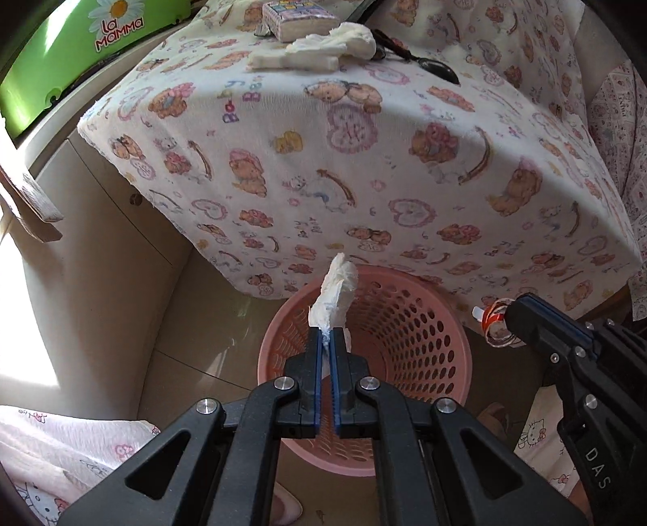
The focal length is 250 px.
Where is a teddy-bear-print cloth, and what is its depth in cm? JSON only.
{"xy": [479, 187], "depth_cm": 11.3}
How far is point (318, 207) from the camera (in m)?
0.176
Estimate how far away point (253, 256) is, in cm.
30.3
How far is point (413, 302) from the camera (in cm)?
31.4
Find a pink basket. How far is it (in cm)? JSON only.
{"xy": [412, 340], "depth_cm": 36.2}
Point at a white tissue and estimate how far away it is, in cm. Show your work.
Position in the image: (326, 314)
Edges: (308, 312), (346, 316)
Size in pixels = sqrt((346 - 308)**2 + (316 - 312)**2) = 38 px
Physical size ~ 2.1 cm
Distance = focal length * physical size / size in pixels = 250 * 2.1 / 38 = 13.8 cm
